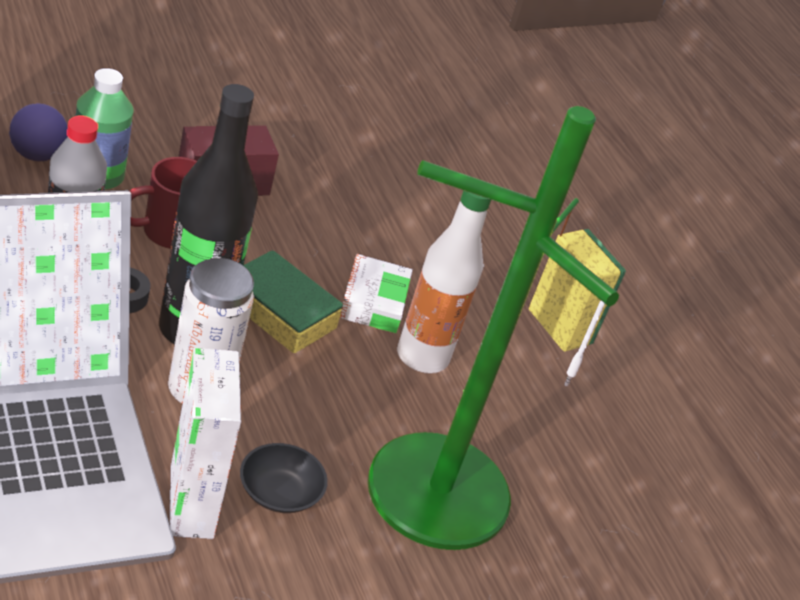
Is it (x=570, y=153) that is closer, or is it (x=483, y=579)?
(x=570, y=153)

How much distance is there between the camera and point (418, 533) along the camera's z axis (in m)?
1.361

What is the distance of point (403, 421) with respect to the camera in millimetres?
1488

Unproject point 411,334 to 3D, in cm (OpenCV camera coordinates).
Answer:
(1.2, 3.7, 153.0)

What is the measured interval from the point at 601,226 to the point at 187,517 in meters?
0.763

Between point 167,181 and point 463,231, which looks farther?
point 167,181

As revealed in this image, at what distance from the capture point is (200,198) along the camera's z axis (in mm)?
1372

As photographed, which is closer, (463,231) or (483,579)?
(483,579)

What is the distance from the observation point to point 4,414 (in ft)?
4.437

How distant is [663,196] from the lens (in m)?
1.919

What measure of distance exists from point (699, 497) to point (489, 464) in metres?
0.236

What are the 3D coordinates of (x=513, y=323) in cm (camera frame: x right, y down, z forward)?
(10.0, 2.1, 125.9)

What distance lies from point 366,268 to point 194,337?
303mm

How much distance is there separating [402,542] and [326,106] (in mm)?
725

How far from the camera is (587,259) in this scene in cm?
130.7

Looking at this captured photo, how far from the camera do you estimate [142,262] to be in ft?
5.175

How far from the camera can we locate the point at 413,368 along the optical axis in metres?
1.551
